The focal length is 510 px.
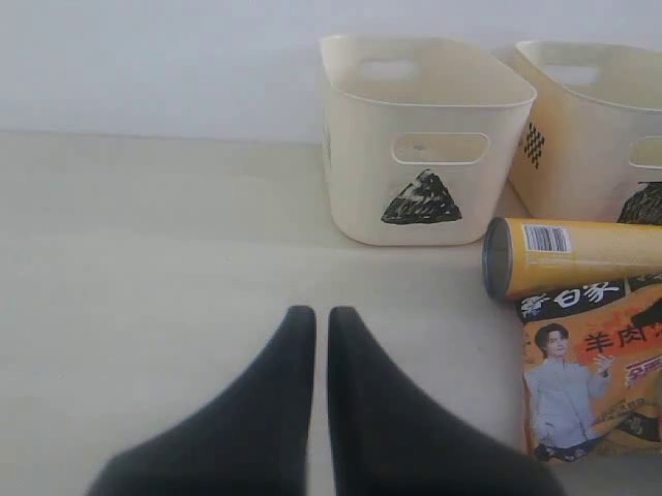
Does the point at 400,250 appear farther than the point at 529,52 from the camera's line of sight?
No

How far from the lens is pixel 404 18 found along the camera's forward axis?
0.617m

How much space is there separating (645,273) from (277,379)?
0.365 meters

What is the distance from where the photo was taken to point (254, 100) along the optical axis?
0.671m

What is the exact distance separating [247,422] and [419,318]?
0.351 meters

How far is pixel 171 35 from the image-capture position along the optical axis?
2.045ft

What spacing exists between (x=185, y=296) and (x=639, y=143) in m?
0.406

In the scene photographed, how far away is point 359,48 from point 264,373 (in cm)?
58.7

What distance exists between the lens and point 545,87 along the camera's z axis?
0.529 m

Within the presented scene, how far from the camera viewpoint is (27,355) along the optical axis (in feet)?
1.172

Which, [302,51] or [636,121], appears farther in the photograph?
[302,51]

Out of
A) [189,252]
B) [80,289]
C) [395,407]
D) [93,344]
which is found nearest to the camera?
[395,407]

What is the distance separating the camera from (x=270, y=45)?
0.633 m

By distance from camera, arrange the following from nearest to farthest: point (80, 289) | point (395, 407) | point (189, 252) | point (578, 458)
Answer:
point (395, 407) → point (578, 458) → point (80, 289) → point (189, 252)

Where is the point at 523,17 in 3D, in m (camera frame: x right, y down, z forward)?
(0.235, -0.251, 0.620)

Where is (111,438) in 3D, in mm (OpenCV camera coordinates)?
(-129, 127, 305)

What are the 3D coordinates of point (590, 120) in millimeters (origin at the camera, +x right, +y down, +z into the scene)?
(231, -93, 455)

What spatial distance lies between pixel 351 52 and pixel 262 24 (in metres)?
0.112

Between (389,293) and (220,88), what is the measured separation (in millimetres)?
380

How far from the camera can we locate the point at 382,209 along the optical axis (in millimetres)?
462

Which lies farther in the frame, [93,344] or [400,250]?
[400,250]

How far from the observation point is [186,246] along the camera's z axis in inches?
18.75

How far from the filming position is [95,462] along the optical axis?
29.2 cm
